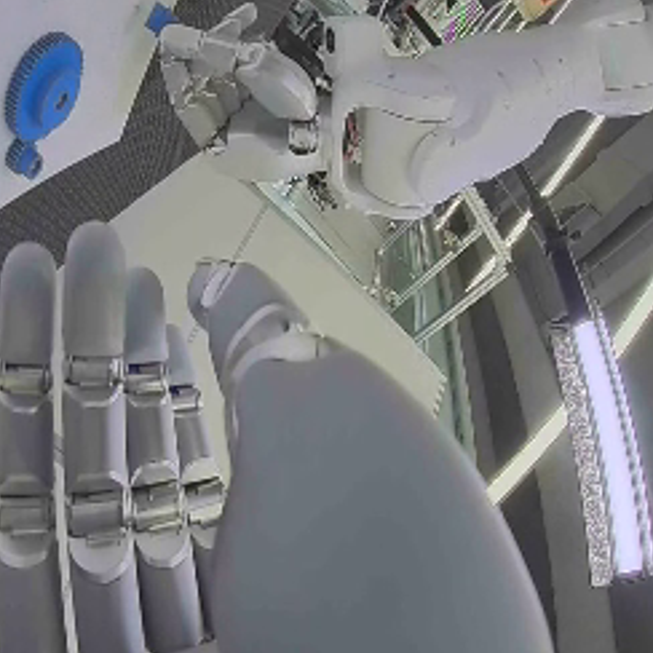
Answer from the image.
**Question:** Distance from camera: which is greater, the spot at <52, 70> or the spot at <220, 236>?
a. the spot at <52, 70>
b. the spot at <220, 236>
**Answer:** b. the spot at <220, 236>

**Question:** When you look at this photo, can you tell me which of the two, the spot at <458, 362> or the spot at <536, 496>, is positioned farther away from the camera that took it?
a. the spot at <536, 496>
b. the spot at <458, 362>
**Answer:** b. the spot at <458, 362>

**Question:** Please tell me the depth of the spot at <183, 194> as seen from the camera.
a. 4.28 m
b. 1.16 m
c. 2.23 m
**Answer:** b. 1.16 m

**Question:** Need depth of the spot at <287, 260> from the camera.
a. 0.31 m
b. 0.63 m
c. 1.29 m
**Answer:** c. 1.29 m

